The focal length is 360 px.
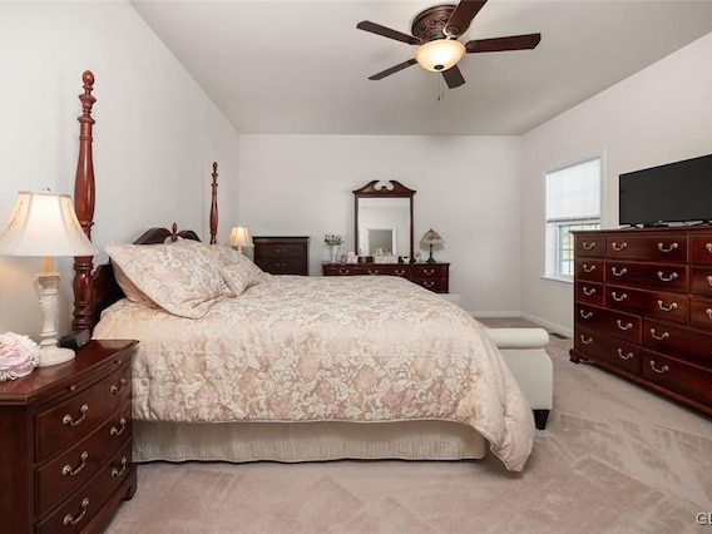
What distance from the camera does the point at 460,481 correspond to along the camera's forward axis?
1.67 m

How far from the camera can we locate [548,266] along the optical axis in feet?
16.1

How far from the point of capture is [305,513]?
1458mm

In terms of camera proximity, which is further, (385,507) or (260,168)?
(260,168)

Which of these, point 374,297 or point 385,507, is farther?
point 374,297

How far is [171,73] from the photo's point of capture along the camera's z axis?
283cm

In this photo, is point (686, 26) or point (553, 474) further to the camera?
point (686, 26)

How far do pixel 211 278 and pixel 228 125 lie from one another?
10.6ft

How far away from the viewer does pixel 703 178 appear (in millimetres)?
2504

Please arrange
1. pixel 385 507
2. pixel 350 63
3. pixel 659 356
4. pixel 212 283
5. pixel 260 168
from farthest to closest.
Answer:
pixel 260 168 → pixel 350 63 → pixel 659 356 → pixel 212 283 → pixel 385 507

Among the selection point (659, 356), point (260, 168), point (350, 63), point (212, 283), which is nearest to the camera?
point (212, 283)

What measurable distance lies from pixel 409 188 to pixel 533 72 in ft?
7.21

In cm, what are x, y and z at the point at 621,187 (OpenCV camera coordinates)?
(230, -69, 321)

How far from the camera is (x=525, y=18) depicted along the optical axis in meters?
2.52

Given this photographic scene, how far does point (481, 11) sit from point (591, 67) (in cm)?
151

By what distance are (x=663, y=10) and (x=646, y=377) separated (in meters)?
2.54

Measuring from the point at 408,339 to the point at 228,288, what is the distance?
3.72 ft

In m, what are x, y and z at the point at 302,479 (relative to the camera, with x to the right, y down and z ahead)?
(-0.25, 1.00, 1.66)

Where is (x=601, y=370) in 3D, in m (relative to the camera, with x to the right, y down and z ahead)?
(2.11, 0.89, 3.19)

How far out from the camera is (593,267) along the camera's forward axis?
125 inches

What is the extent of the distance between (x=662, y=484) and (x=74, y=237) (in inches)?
105

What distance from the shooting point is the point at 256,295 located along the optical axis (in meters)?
2.26

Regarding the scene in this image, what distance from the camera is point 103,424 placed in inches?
49.9
